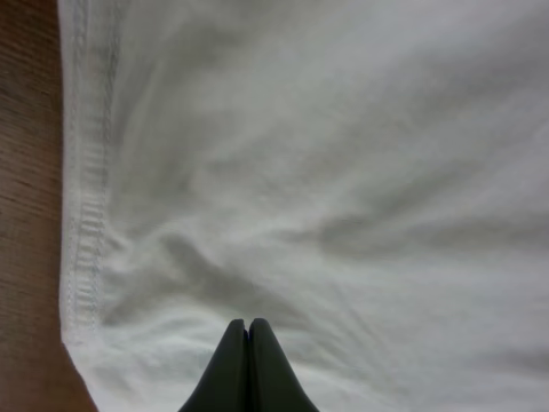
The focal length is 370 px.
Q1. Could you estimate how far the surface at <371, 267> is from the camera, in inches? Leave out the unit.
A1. 5.1

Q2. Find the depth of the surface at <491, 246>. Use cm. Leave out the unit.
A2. 13.0

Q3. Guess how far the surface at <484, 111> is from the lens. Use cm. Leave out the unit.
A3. 10.9

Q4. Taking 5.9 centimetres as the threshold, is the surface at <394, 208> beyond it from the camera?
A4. yep

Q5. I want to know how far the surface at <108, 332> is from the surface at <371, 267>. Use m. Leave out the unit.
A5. 0.094

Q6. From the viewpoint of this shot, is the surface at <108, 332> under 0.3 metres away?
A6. yep

